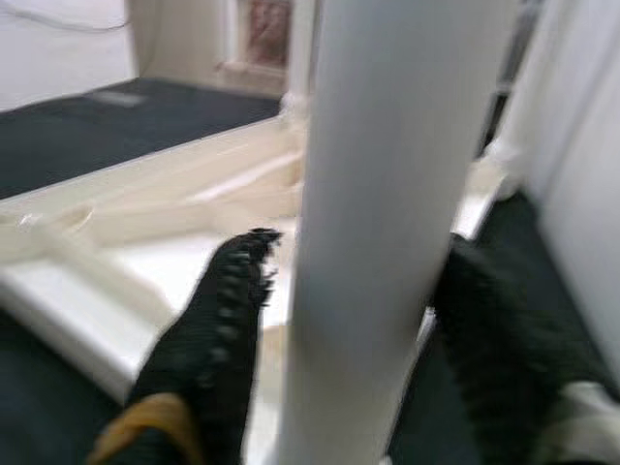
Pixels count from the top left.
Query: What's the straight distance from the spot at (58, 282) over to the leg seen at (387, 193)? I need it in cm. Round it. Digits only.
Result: 26
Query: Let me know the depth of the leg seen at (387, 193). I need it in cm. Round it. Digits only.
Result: 7
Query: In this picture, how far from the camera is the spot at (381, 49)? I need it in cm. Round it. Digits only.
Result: 6
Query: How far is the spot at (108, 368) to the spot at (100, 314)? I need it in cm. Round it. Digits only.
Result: 4
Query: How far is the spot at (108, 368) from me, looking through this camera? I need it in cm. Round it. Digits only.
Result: 20
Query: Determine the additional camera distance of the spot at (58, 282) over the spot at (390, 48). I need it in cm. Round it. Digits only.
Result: 19
